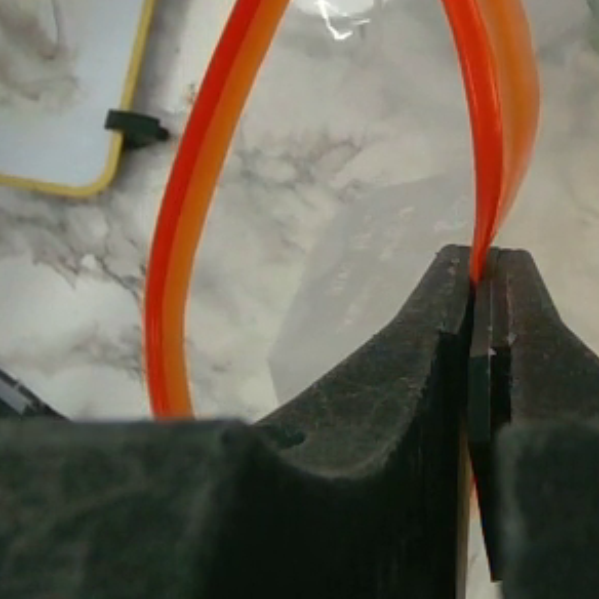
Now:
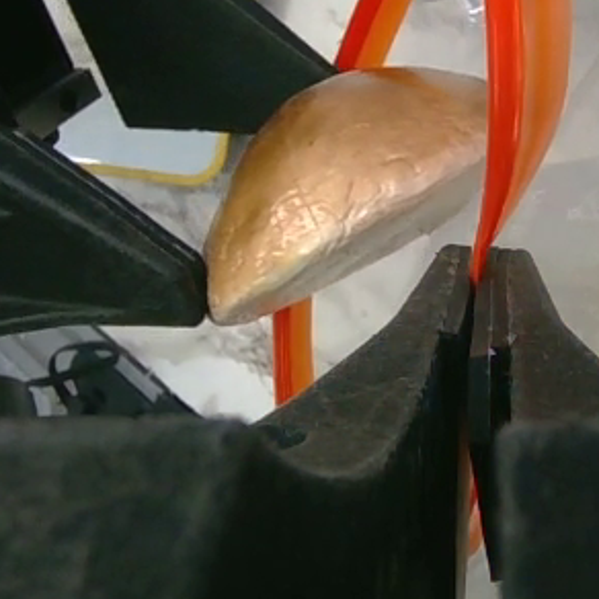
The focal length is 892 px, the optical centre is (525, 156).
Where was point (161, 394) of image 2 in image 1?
[29, 405]
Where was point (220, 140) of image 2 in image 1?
[112, 153]
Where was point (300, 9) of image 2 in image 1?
[194, 32]
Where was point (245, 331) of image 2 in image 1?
[127, 339]
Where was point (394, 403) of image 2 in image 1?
on the gripper
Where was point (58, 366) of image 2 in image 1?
out of view
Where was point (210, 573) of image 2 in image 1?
on the gripper
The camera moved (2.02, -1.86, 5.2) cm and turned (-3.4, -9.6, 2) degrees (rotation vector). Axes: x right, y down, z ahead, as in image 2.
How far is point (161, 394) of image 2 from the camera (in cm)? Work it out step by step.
Same point in image 1: (29, 405)
Lens distortion: small
Without the rotation = (29, 405) rotated by (3.4, 9.6, -2) degrees = (222, 346)
Shift in x = 222 − 161 = 61 px
Pixels from centre = 222 − 525 = -303 px
Depth = (focal length × move right − pixels from centre × move ahead) ÷ shift = (892 × 2.02 − (-303) × 5.2) ÷ 61 = (1801.84 − (-1575.6)) ÷ 61 = 3377.44 ÷ 61 = 55.4 cm
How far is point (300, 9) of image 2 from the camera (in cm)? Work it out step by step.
Same point in image 1: (194, 32)
Lens distortion: small
Without the rotation = (194, 32) rotated by (3.4, 9.6, -2) degrees = (348, -7)
Shift in x = 348 − 300 = 48 px
Pixels from centre = 348 − 525 = -177 px
Depth = (focal length × move right − pixels from centre × move ahead) ÷ shift = (892 × 2.02 − (-177) × 5.2) ÷ 48 = (1801.84 − (-920.4)) ÷ 48 = 2722.24 ÷ 48 = 56.7 cm
